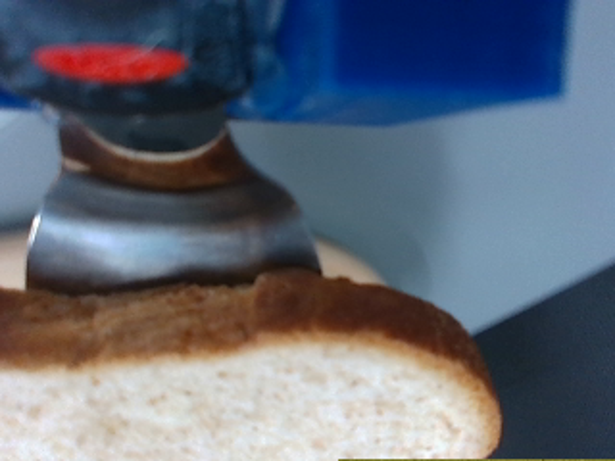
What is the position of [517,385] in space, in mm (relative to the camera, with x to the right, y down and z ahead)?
(130, 102, 383)

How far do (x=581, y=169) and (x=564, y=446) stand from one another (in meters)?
0.217

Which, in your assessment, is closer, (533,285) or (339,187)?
(339,187)

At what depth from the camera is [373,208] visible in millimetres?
195

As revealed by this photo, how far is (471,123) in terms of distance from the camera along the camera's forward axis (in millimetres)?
181

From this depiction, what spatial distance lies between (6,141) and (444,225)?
138 millimetres

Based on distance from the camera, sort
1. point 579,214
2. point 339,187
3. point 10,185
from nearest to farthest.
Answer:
point 10,185 < point 339,187 < point 579,214

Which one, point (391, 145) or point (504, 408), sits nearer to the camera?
point (391, 145)

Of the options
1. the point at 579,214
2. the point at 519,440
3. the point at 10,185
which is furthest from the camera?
the point at 519,440

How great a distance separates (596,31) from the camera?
0.170 metres

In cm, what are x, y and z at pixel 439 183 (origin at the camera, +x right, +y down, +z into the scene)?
(4.0, -1.5, 19.3)

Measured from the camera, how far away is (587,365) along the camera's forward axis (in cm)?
37.1

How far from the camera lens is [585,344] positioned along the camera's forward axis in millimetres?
379

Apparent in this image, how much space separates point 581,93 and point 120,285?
0.157 m

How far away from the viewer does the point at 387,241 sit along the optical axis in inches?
8.08

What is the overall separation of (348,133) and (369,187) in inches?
0.87

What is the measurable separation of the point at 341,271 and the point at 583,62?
95 mm

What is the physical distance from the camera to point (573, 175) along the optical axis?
204 mm

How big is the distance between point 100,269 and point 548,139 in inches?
6.20

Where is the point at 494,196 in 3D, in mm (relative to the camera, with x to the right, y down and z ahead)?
(61, -11, 202)

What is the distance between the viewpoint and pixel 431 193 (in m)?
0.195

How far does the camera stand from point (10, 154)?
0.158 meters
